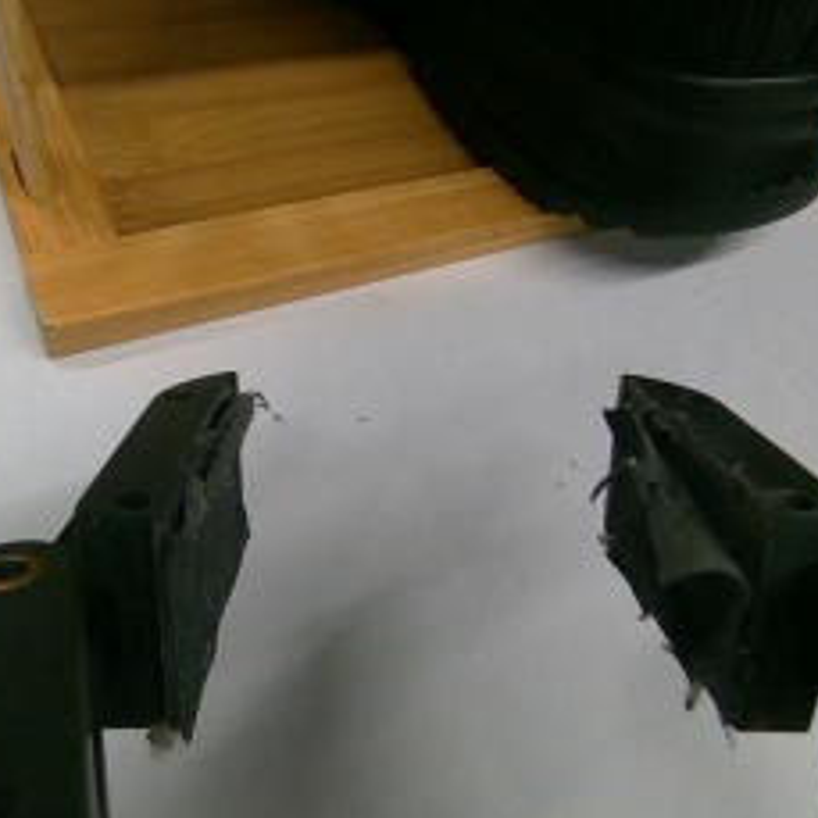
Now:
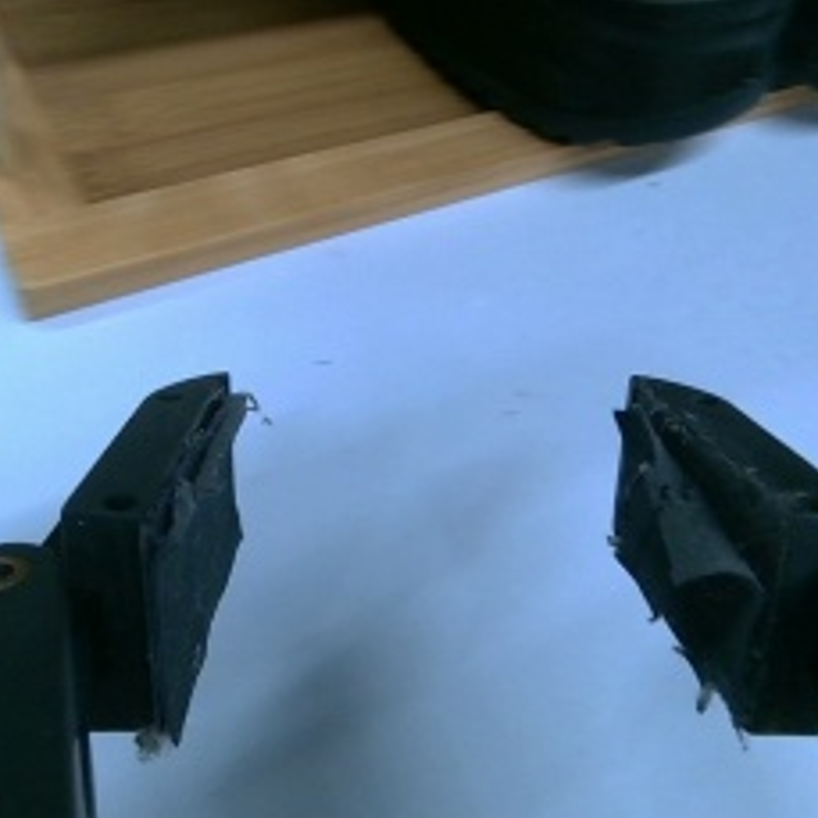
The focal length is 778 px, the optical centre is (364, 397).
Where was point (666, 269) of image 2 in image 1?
[725, 331]
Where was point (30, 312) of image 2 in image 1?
[55, 349]
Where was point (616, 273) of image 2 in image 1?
[673, 333]
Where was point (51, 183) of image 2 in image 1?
[82, 211]
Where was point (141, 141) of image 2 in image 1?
[178, 169]
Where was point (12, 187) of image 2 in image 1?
[41, 213]
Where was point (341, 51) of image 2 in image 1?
[388, 84]
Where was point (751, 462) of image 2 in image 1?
on the gripper
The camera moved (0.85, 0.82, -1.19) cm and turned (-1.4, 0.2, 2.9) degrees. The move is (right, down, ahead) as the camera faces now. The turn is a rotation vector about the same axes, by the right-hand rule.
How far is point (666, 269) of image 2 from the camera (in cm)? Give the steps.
Same point in image 1: (725, 331)
Lens distortion: small
Without the rotation = (725, 331) rotated by (1.4, -0.2, -2.9) degrees = (718, 294)
Disparity in x = 718 - 666 = 52 px
Pixels from centre = 718 - 364 = 354 px
Depth = (focal length * move right - pixels from centre * move ahead) / disparity = (778 * 0.85 - 354 * (-1.19)) / 52 = (661.3 - (-421.26)) / 52 = 1082.56 / 52 = 20.8 cm
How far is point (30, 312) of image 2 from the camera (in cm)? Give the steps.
Same point in image 1: (55, 349)
Lens distortion: small
Without the rotation = (55, 349) rotated by (1.4, -0.2, -2.9) degrees = (49, 346)
Disparity in y = 346 - 312 = 34 px
Pixels from centre = 346 - 397 = -51 px
Depth = (focal length * move down - pixels from centre * move ahead) / disparity = (778 * 0.82 - (-51) * (-1.19)) / 34 = (637.96 - 60.69) / 34 = 577.27 / 34 = 17.0 cm
